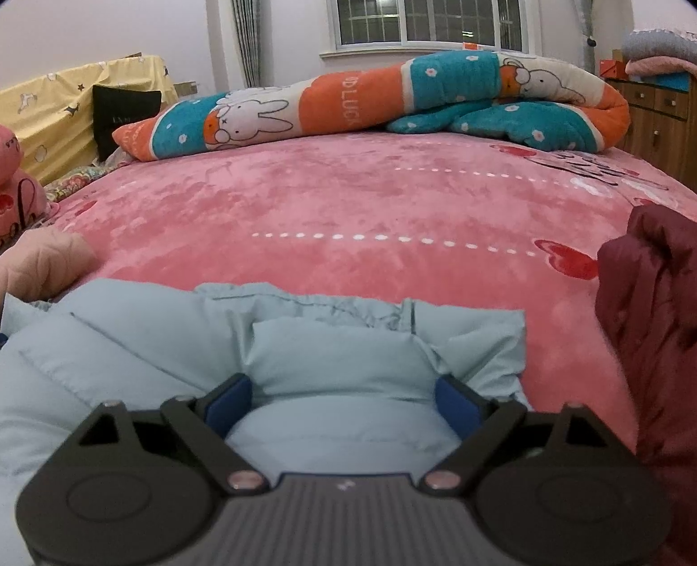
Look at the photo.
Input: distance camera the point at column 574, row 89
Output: 495 mm or so.
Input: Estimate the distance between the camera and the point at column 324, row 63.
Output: 1792 mm.
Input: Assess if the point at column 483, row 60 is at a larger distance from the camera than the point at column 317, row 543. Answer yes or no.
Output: Yes.
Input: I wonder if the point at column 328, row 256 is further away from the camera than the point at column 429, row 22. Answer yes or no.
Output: No.
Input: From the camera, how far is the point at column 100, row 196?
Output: Its depth is about 580 mm.
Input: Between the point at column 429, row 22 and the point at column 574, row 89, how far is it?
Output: Somewhere around 1648 mm.
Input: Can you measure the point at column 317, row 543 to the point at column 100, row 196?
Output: Roughly 809 mm.
